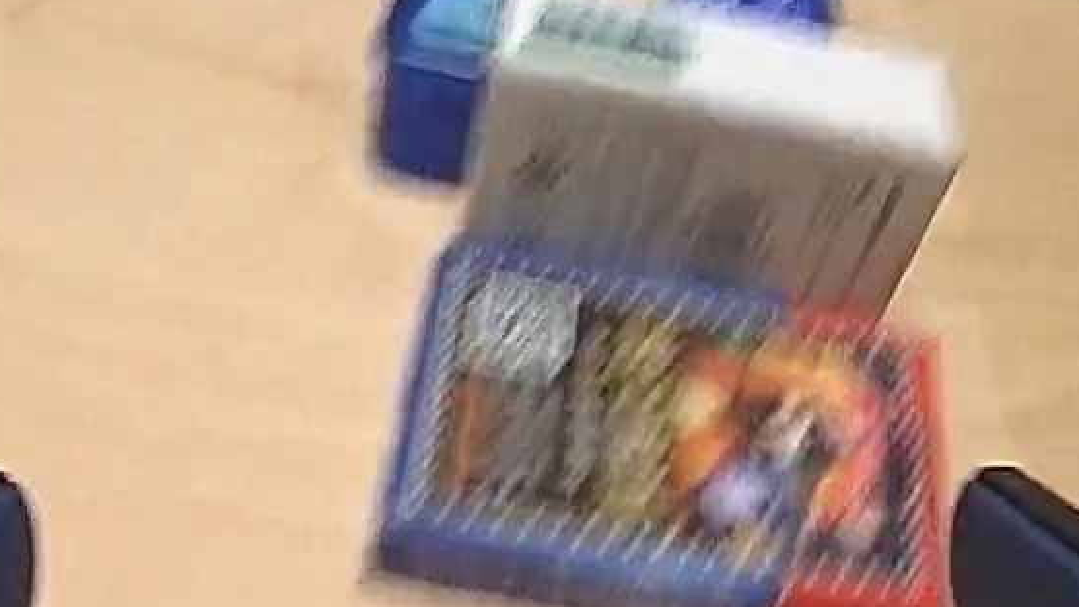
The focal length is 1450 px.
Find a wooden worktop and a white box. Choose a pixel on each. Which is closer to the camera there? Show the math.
Wooden worktop: at (154, 189), depth: about 26.6 cm
White box: at (708, 150), depth: about 22.6 cm
Compare the depths: 22.6 < 26.6
Closer: white box
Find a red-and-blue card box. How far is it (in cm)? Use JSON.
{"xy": [669, 481], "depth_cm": 21.3}
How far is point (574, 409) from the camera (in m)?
0.221
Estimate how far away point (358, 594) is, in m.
0.213
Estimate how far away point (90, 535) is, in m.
0.211
